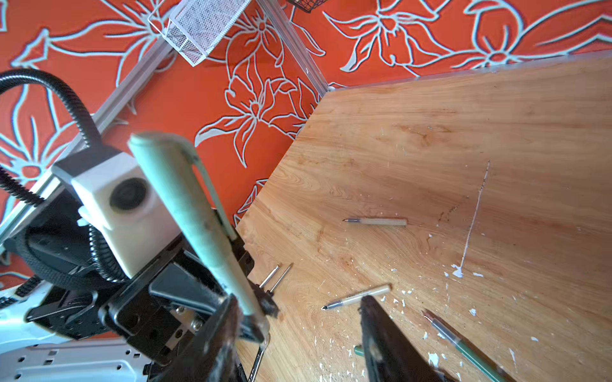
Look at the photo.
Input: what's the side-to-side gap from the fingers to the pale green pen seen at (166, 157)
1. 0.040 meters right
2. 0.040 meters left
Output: 2.
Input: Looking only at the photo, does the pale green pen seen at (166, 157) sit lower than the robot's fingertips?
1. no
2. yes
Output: 1.
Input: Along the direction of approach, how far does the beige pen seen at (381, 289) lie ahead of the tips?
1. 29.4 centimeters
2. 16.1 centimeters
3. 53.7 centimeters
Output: 2.
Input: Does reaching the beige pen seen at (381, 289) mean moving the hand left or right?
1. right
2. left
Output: 1.
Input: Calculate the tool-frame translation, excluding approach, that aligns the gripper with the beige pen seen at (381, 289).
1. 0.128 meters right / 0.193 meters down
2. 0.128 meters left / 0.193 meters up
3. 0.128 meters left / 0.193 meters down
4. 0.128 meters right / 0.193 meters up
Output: 1.
